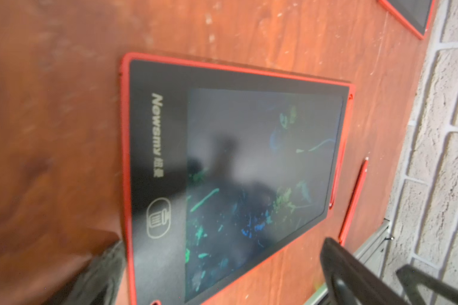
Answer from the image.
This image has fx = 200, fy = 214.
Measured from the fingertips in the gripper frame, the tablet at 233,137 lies 0.5 centimeters right, 3.0 centimeters up and 4.6 centimeters forward.
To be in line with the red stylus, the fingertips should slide 16.5 centimeters right.
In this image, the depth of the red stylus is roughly 27.5 centimeters.
